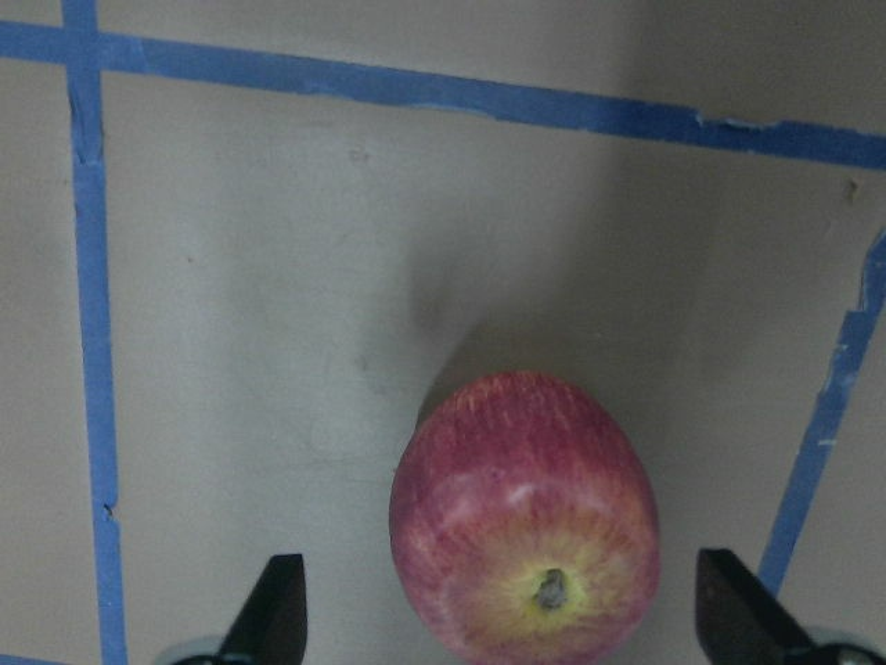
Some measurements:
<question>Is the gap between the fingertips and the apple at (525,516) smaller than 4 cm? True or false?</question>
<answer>true</answer>
